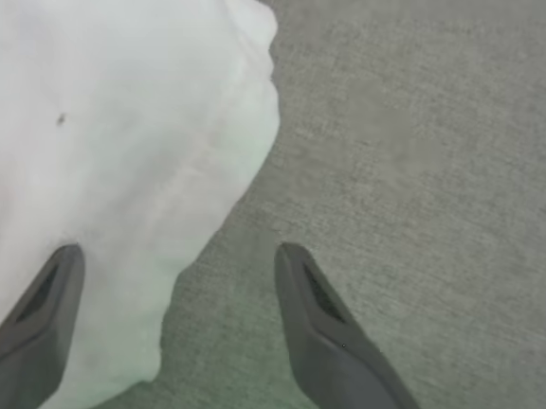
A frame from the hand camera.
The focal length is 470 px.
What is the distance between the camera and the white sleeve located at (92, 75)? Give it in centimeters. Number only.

8.9

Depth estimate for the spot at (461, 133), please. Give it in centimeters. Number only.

18.4

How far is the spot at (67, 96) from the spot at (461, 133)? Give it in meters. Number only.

0.143

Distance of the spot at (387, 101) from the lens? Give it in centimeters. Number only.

17.8

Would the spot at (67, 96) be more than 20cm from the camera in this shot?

nope

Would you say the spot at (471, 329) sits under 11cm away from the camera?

nope

